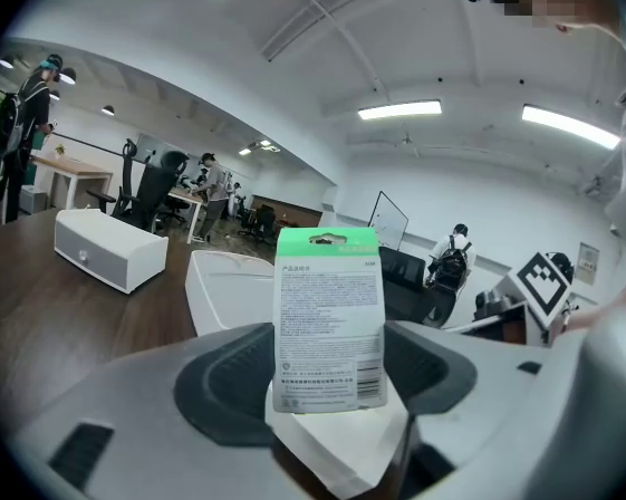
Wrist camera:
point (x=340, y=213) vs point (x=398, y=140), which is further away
Point (x=340, y=213).
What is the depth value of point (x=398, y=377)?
0.2 ft.
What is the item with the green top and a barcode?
It is a small retail package with printed text on its back.
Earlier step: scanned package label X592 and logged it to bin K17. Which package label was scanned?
The scanned package label was X592.
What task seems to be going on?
Picking up or placing a small package.
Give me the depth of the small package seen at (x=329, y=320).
0.3 ft.
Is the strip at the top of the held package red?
No, it's green.
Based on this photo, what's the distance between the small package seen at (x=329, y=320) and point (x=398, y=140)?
12.3 ft.
